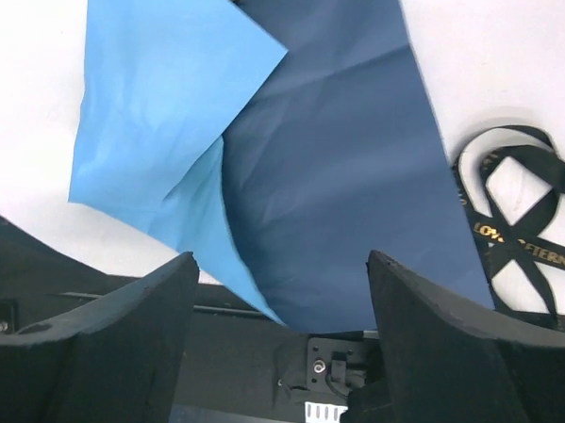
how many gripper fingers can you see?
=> two fingers
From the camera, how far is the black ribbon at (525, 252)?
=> about 376 millimeters
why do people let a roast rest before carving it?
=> resting lets the juices settle so less runs out when you cut it.
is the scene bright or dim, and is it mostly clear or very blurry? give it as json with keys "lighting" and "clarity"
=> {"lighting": "bright", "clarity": "mostly clear"}
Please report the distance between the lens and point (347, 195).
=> about 406 millimeters
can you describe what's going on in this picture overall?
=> a blue sheet of cloth or similar material lies on a white surface, partly folded over so a lighter blue side shows next to the dark navy side. a black ribbon with gold lettering is looped at the right. the dark jaws of a gripper reach in from the bottom, with some black hardware behind them.
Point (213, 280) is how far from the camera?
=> about 453 millimeters
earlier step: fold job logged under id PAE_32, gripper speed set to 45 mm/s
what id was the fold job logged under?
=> PAE_32
